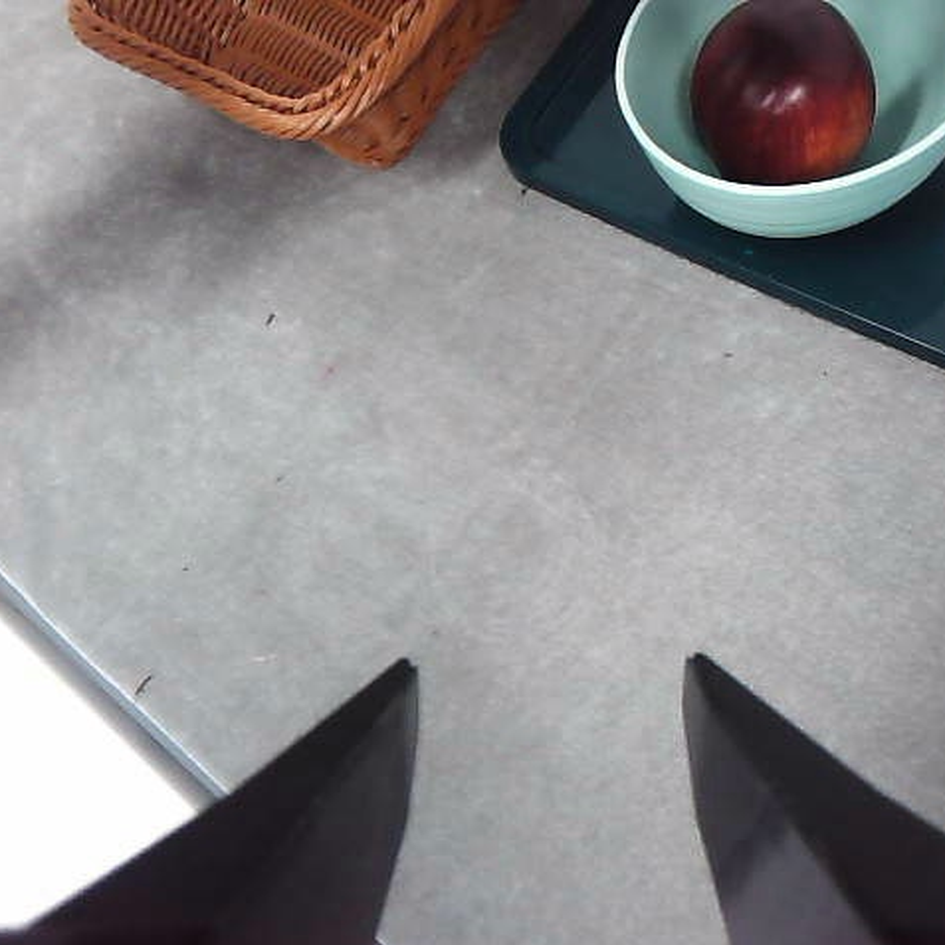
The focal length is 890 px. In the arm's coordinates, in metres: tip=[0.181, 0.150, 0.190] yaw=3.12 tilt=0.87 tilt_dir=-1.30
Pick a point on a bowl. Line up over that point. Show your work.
Bowl: at (660, 109)
Where the gripper would land: (725, 808)
Gap right in the image ≈ 0.001 m
Gap up in the image ≈ 0.229 m
Image right, in the arm's axes = (cos(yaw), sin(yaw)) = (cos(3.12), sin(3.12)) = (-1.000, 0.022)
Image up, in the arm's axes = (-sin(yaw), cos(yaw)) = (-0.022, -1.000)
Move = gap right × image right + gap up × image up = 0.001 × (-1.000, 0.022) + 0.229 × (-0.022, -1.000) = (-0.006, -0.229) m
Goal = tip + move = (0.181, 0.150) + (-0.006, -0.229) = (0.175, -0.079) m
Distance to move = √((-0.006)² + (-0.229)²) = 0.229 m
Already lined up (within 0.02 m)? 0.229 ≥ 0.02, so no
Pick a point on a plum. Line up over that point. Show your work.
Plum: at (783, 90)
Where the gripper would land: (725, 808)
Gap right in the image ≈ 0.044 m
Gap up in the image ≈ 0.208 m
Image right, in the arm's axes = (cos(yaw), sin(yaw)) = (cos(3.12), sin(3.12)) = (-1.000, 0.022)
Image up, in the arm's axes = (-sin(yaw), cos(yaw)) = (-0.022, -1.000)
Move = gap right × image right + gap up × image up = 0.044 × (-1.000, 0.022) + 0.208 × (-0.022, -1.000) = (-0.049, -0.207) m
Goal = tip + move = (0.181, 0.150) + (-0.049, -0.207) = (0.132, -0.057) m
Distance to move = √((-0.049)² + (-0.207)²) = 0.213 m
Already lined up (within 0.02 m)? 0.213 ≥ 0.02, so no
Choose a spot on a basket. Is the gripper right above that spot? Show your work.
Basket: at (296, 60)
Where the gripper would land: (725, 808)
Gap right in the image ≈ -0.174 m
Gap up in the image ≈ 0.338 m
Image right, in the arm's axes = (cos(yaw), sin(yaw)) = (cos(3.12), sin(3.12)) = (-1.000, 0.022)
Image up, in the arm's axes = (-sin(yaw), cos(yaw)) = (-0.022, -1.000)
Move = gap right × image right + gap up × image up = -0.174 × (-1.000, 0.022) + 0.338 × (-0.022, -1.000) = (0.167, -0.342) m
Goal = tip + move = (0.181, 0.150) + (0.167, -0.342) = (0.348, -0.192) m
Distance to move = √(0.167² + (-0.342)²) = 0.381 m
Lined up (within 0.02 m)? 0.381 ≥ 0.02, so no
